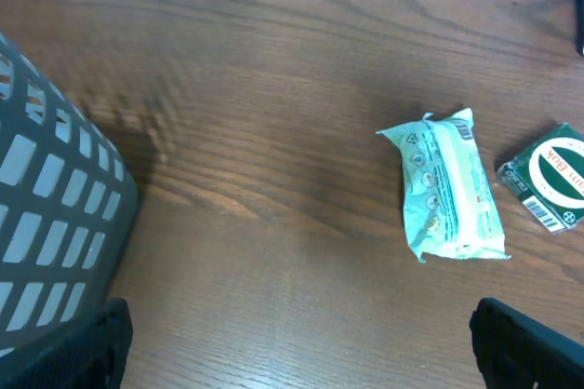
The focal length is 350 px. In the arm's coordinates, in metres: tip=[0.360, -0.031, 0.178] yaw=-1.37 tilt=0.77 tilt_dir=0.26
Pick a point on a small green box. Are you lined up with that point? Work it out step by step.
Small green box: at (559, 176)
Going straight down, the gripper lands at: (312, 312)
Gap right in the picture: about 0.187 m
Gap up in the picture: about 0.098 m
Picture right, in the arm's axes = (cos(yaw), sin(yaw)) = (cos(-1.37), sin(-1.37)) = (0.199, -0.980)
Picture up, in the arm's axes = (-sin(yaw), cos(yaw)) = (0.980, 0.199)
Move = gap right * picture right + gap up * picture up = 0.187 * (0.199, -0.980) + 0.098 * (0.980, 0.199) = (0.133, -0.164) m
Target = tip + move = (0.360, -0.031) + (0.133, -0.164) = (0.493, -0.195) m
Distance to move = sqrt(0.133^2 + (-0.164)^2) = 0.211 m
Lined up (within 0.02 m)? 0.211 >= 0.02, so no
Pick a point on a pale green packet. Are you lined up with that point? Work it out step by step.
Pale green packet: at (453, 228)
Going straight down, the gripper lands at: (312, 312)
Gap right in the picture: about 0.101 m
Gap up in the picture: about 0.057 m
Picture right, in the arm's axes = (cos(yaw), sin(yaw)) = (cos(-1.37), sin(-1.37)) = (0.199, -0.980)
Picture up, in the arm's axes = (-sin(yaw), cos(yaw)) = (0.980, 0.199)
Move = gap right * picture right + gap up * picture up = 0.101 * (0.199, -0.980) + 0.057 * (0.980, 0.199) = (0.076, -0.088) m
Target = tip + move = (0.360, -0.031) + (0.076, -0.088) = (0.436, -0.119) m
Distance to move = sqrt(0.076^2 + (-0.088)^2) = 0.116 m
Lined up (within 0.02 m)? 0.116 >= 0.02, so no
